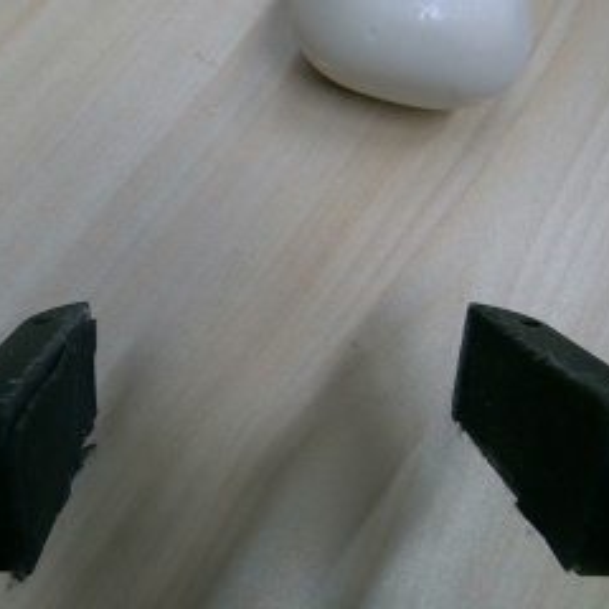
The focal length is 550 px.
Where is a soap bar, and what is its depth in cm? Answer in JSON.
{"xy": [417, 46], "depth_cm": 10.8}
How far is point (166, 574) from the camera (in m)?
0.112
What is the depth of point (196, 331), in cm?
12.1
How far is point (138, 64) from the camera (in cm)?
13.1
